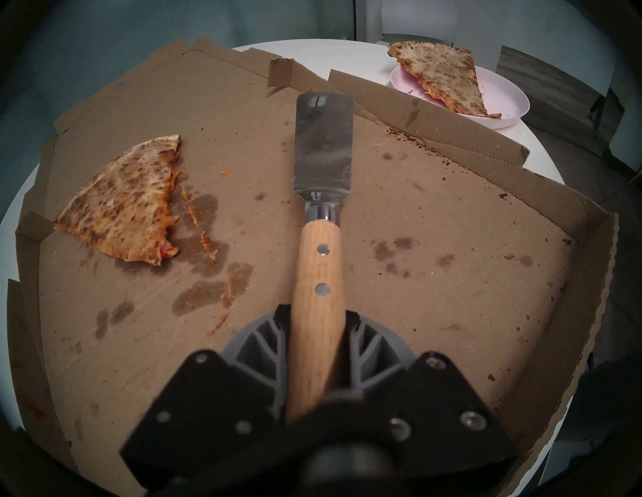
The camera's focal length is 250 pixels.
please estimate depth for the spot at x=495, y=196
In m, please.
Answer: Along the camera's viewing axis, the spot at x=495, y=196 is 0.185 m out.
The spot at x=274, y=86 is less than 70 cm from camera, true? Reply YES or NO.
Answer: YES
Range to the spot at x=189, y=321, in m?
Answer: The z-distance from the camera to the spot at x=189, y=321 is 0.150 m.
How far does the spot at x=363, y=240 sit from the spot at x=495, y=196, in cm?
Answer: A straight line from the spot at x=495, y=196 to the spot at x=363, y=240 would be 11.9 cm long.
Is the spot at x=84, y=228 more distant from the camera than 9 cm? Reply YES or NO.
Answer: YES
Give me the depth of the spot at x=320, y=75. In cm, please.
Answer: The spot at x=320, y=75 sits 38.2 cm from the camera.
